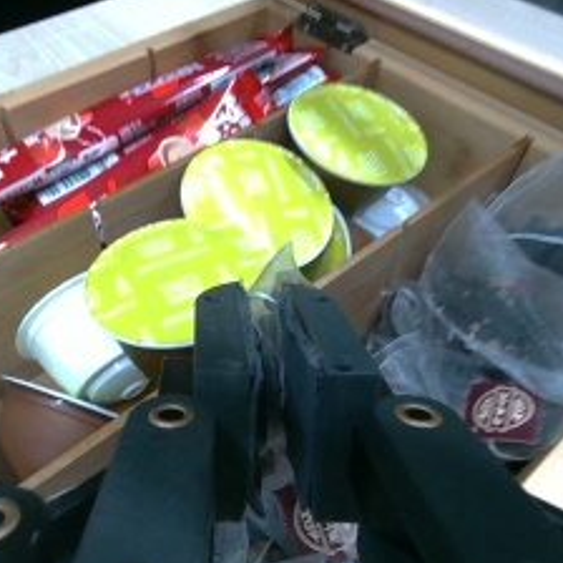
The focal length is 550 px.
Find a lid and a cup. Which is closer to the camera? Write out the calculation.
Lid: at (355, 134), depth ~ 19.5 cm
Cup: at (64, 340), depth ~ 16.9 cm
Comparison: 16.9 < 19.5
Answer: cup
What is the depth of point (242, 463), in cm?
7.7
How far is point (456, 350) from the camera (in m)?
0.16
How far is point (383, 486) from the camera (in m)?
0.07
